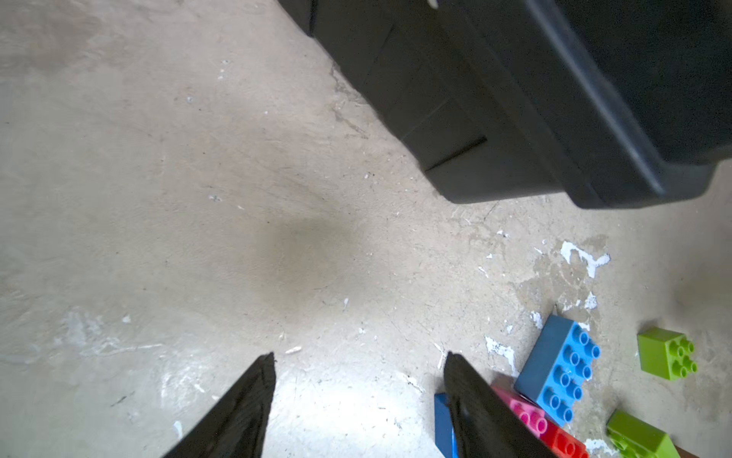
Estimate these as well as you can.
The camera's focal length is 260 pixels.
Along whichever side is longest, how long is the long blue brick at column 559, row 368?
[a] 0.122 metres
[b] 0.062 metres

b

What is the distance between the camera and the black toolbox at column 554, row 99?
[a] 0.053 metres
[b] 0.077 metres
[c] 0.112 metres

b

